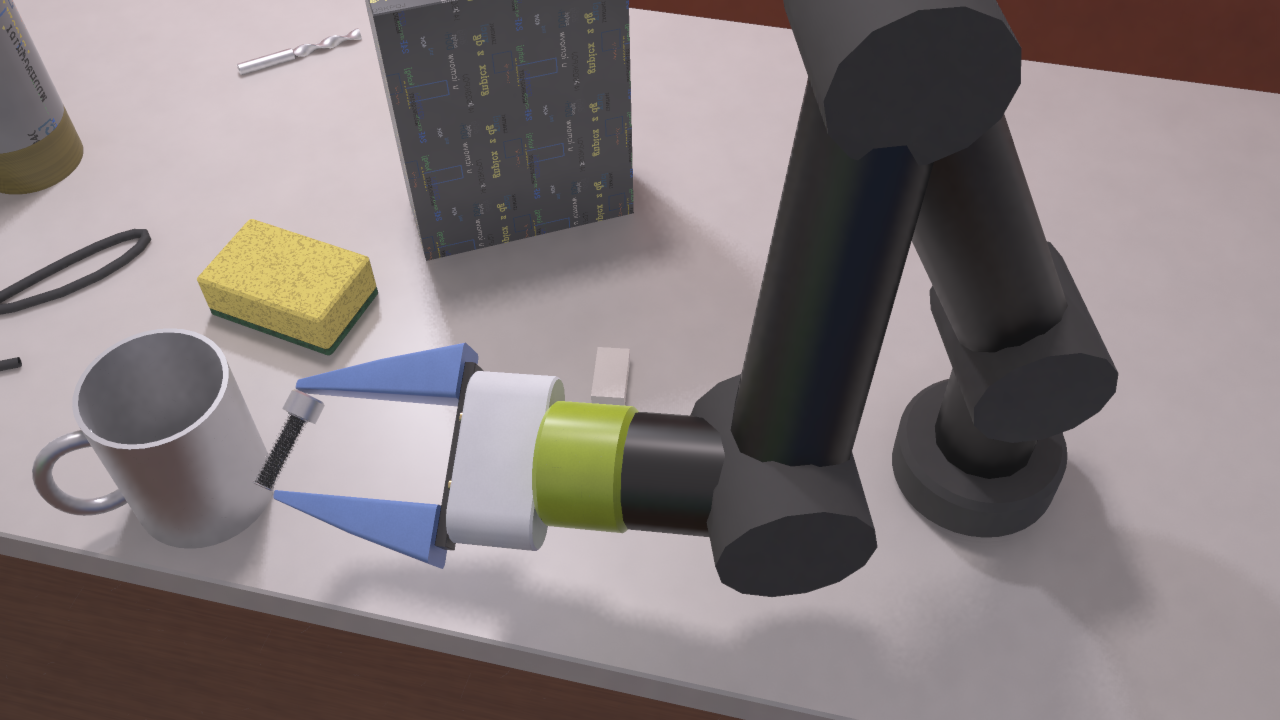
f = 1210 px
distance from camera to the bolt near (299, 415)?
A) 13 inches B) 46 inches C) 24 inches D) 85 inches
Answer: C
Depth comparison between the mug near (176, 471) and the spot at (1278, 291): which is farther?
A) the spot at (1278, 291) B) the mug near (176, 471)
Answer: A
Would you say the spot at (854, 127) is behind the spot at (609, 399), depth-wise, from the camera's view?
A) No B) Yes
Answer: A
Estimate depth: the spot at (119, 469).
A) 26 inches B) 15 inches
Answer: A
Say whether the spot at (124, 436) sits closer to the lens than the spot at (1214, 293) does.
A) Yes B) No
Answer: A
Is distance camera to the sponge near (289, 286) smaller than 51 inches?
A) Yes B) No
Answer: A
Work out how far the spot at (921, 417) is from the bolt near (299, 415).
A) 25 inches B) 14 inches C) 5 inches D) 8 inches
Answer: B
